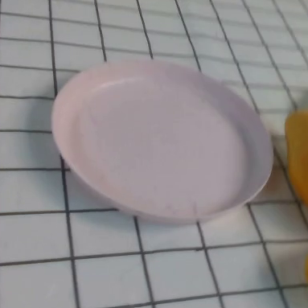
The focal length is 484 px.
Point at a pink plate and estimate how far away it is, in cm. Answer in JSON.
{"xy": [159, 136], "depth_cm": 40.5}
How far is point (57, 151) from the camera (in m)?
0.371
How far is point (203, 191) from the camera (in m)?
0.381
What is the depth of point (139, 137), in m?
0.398
